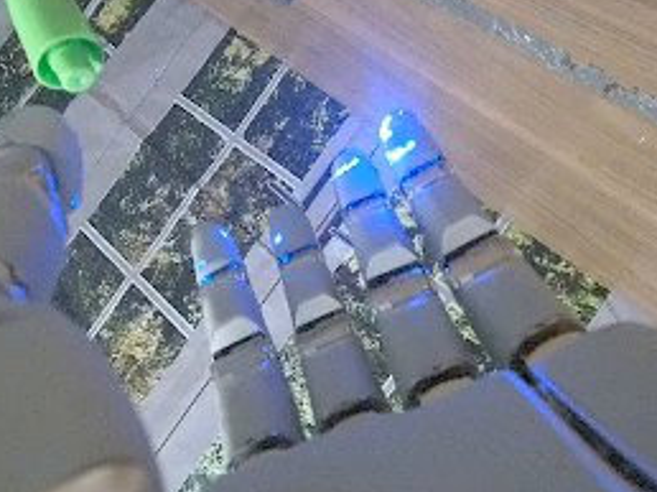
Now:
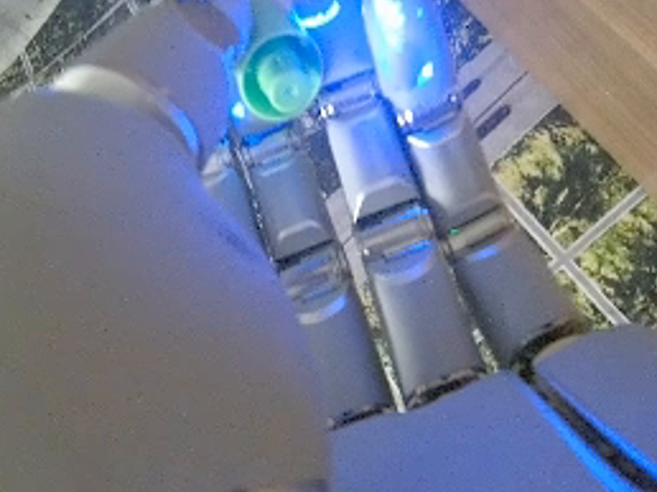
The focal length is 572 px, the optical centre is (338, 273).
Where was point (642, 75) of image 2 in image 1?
[469, 117]
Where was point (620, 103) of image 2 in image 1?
[462, 145]
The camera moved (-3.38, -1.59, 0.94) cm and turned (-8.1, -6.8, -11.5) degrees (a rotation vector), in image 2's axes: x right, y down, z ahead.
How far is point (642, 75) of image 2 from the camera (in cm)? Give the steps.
Match in image 1: (469, 117)
Lens distortion: small, but non-square pixels can throw off triangulation
Estimated depth ≈ 39.4 cm
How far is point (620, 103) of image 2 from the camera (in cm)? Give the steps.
Match in image 1: (462, 145)
Lens distortion: small, but non-square pixels can throw off triangulation
Estimated depth ≈ 45.2 cm
